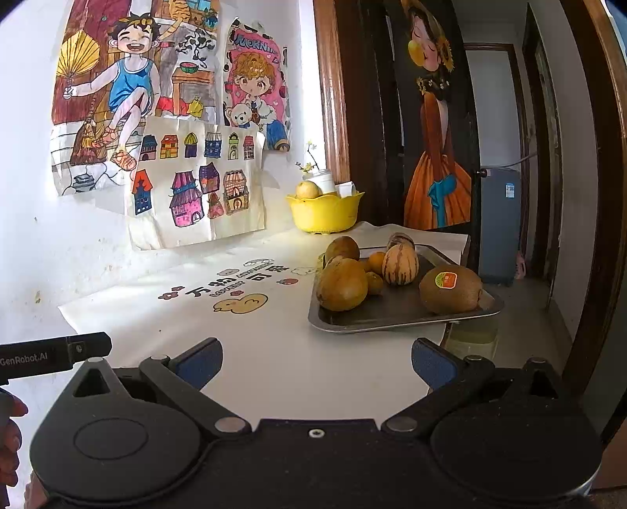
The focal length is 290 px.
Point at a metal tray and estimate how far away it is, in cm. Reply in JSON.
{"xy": [399, 306], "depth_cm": 31.5}
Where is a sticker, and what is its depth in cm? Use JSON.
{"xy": [445, 280], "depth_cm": 25.9}
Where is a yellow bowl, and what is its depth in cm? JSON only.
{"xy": [329, 212], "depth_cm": 71.1}
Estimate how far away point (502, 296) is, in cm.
170.6
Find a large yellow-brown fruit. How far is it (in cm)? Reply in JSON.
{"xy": [343, 281], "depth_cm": 29.7}
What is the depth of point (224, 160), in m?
0.615
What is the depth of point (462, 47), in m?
1.182
